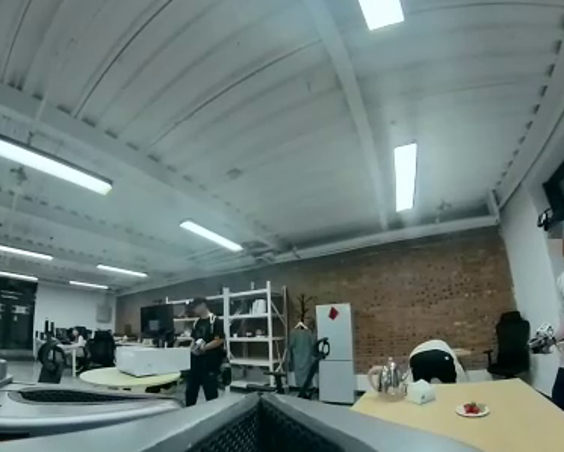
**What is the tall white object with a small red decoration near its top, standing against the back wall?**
It looks like a refrigerator.

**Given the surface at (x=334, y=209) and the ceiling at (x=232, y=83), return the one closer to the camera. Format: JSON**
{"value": "ceiling at (x=232, y=83)"}

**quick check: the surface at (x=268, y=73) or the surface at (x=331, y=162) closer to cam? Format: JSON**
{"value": "surface at (x=268, y=73)"}

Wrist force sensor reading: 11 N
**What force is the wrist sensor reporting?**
The wrist force sensor reports 11 N.

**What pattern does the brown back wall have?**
Rows of bricks

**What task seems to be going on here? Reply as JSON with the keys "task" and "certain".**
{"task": "unclear; the view shows a room with people and a table holding a plate of small red items, but no object is clearly being handled by the robot", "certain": false}

